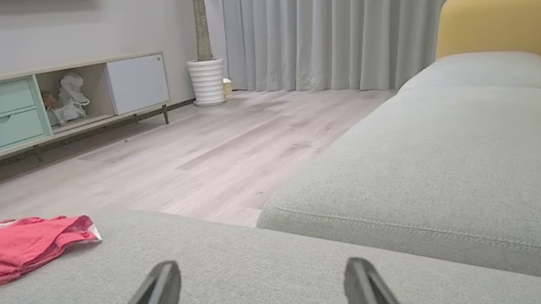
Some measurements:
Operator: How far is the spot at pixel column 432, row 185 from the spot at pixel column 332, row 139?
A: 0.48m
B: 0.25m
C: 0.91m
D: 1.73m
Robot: D
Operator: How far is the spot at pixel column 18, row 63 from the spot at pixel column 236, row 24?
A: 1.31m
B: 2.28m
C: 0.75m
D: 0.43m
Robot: B
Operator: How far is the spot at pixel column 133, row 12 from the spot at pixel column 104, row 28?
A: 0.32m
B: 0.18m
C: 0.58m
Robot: A
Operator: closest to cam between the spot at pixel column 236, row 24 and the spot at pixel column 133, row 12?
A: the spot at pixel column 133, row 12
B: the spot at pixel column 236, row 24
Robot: A
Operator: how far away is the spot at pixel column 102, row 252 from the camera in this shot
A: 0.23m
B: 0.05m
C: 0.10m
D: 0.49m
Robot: D
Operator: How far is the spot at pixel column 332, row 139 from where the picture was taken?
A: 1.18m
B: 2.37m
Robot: B
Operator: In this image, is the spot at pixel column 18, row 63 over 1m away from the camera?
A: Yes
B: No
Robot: A
